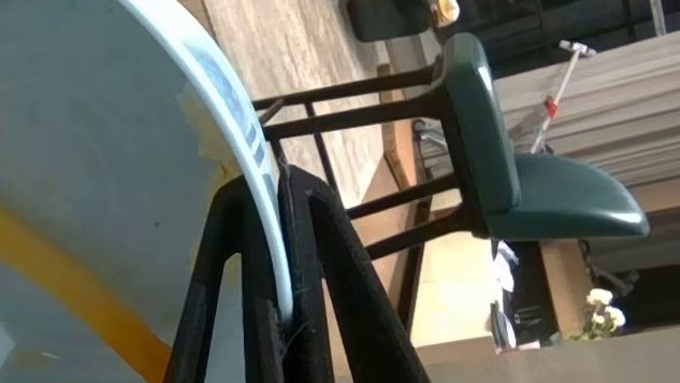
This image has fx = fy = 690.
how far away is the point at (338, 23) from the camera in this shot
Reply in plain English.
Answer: Depth: 11.5 ft.
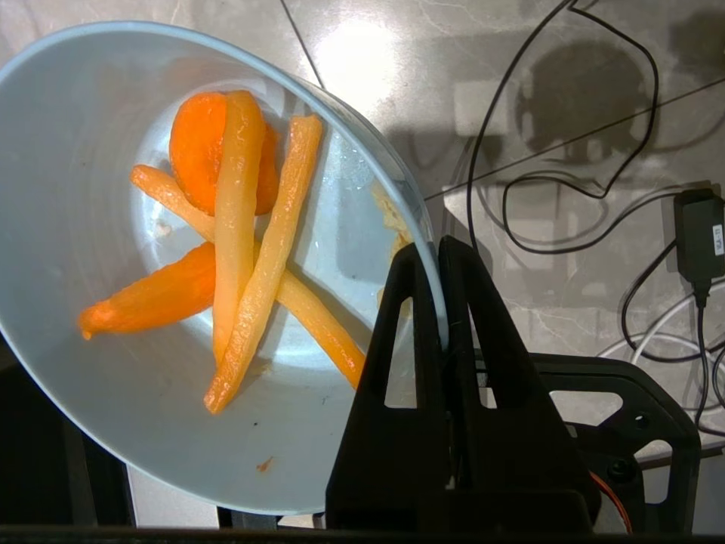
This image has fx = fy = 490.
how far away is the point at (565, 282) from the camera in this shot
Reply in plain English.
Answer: Depth: 2.2 ft.
